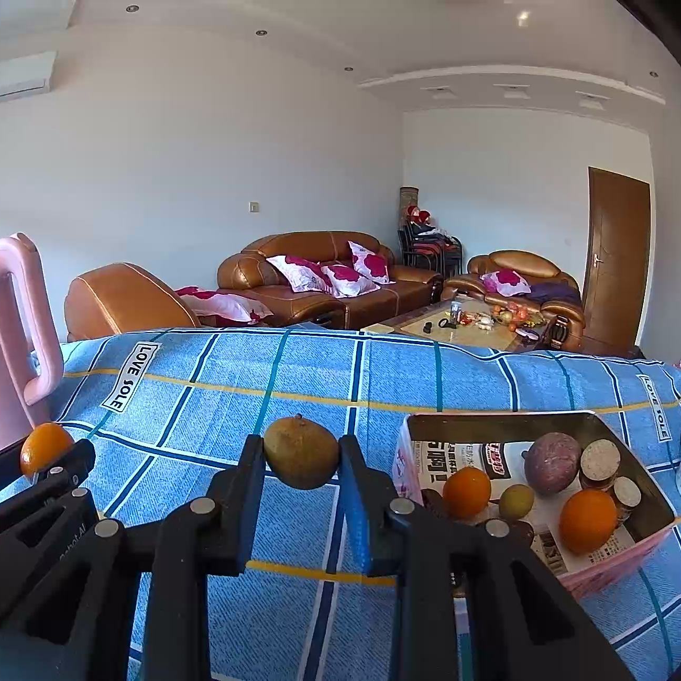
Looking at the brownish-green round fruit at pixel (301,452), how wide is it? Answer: I'd estimate 3cm.
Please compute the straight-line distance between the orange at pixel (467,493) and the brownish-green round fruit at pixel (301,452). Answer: I get 14cm.
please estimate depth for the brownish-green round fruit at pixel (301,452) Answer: Depth: 11cm.
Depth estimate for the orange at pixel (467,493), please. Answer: Its depth is about 18cm.
